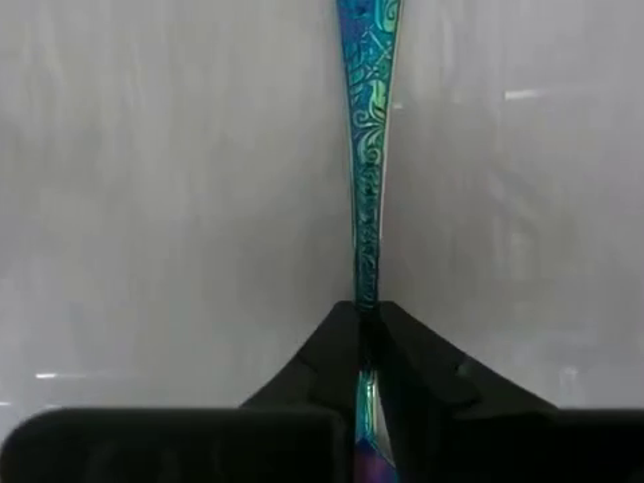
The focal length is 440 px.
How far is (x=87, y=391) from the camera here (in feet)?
0.398

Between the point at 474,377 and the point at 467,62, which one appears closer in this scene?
the point at 474,377

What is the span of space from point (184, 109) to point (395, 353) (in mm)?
74

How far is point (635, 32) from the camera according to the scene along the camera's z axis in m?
0.088

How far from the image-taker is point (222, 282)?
11.0 cm

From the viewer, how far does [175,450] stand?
0.115 ft

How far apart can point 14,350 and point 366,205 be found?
10.8 cm

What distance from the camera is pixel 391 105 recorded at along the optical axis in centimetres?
9.5

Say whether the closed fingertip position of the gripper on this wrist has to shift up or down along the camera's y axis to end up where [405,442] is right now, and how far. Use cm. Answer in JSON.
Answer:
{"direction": "down", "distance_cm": 1.7}

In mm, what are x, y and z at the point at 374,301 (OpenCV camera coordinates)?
(13, 14, 103)

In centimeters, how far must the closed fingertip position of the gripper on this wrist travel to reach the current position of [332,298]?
1.0

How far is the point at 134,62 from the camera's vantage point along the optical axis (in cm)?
10.3

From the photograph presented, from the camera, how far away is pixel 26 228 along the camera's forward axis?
11.5cm

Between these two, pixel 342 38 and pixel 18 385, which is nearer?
pixel 342 38

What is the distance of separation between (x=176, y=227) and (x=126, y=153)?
22 mm

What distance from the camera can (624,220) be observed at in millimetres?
95

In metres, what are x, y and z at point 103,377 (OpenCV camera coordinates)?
(-0.061, 0.038, 0.120)

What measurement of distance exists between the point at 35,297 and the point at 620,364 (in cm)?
15.0

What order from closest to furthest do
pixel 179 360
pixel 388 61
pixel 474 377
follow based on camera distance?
pixel 474 377 → pixel 388 61 → pixel 179 360

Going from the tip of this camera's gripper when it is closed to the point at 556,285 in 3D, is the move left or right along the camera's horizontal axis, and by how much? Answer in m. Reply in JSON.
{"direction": "right", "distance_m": 0.044}

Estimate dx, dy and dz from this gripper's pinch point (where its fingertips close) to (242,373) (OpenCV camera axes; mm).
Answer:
(-31, 16, 5)

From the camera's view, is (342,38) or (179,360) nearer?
(342,38)

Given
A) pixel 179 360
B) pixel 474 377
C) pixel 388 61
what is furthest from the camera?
pixel 179 360

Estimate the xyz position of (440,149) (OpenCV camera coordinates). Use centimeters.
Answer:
(2.7, -2.1, 9.7)

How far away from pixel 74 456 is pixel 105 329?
0.090 m

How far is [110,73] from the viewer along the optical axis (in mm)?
104

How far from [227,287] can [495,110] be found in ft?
0.248
